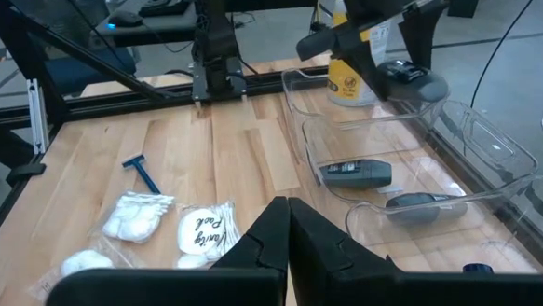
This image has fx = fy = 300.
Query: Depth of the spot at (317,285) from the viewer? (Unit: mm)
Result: about 67mm
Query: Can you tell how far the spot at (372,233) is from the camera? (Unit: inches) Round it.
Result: about 16in
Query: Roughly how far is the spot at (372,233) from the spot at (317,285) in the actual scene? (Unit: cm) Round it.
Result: about 38cm
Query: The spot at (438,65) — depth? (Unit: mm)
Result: about 2730mm
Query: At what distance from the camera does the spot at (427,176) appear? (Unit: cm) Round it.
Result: about 49cm
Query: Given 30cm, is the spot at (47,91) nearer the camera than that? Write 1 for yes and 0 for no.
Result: 0
